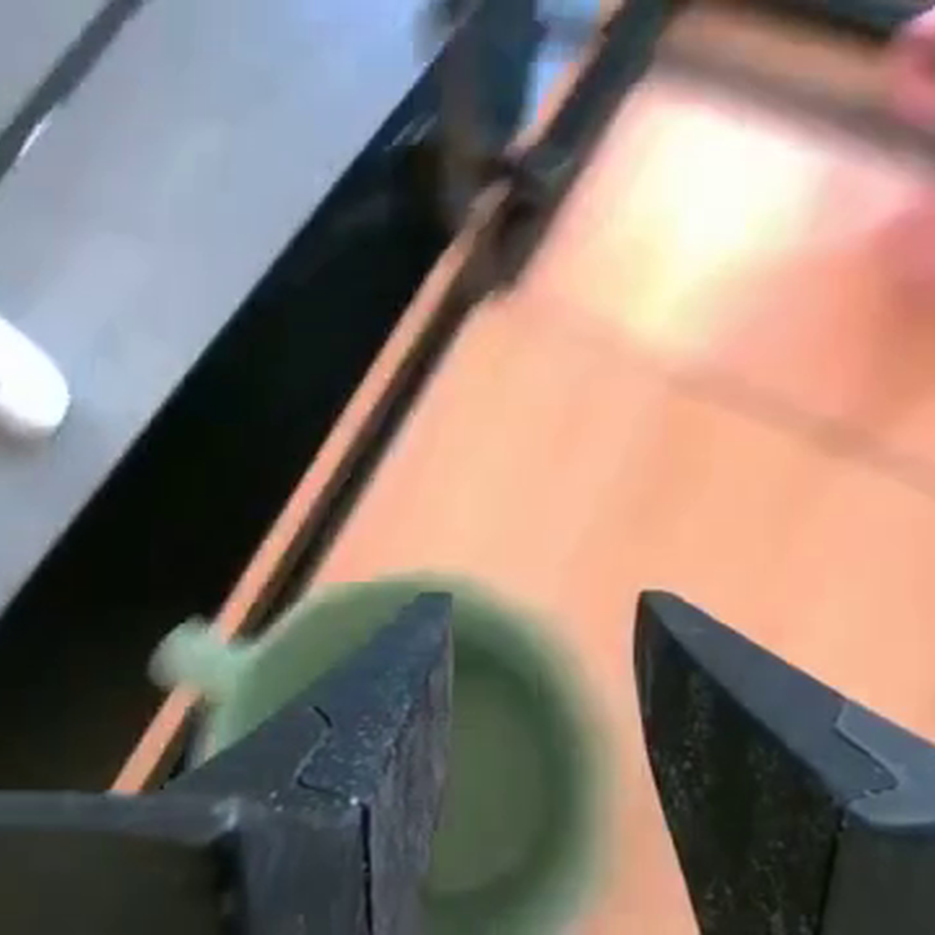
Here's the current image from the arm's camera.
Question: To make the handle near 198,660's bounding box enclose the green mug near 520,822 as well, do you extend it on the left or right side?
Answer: Right.

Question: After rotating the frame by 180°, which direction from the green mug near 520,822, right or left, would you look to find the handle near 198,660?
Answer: Right.

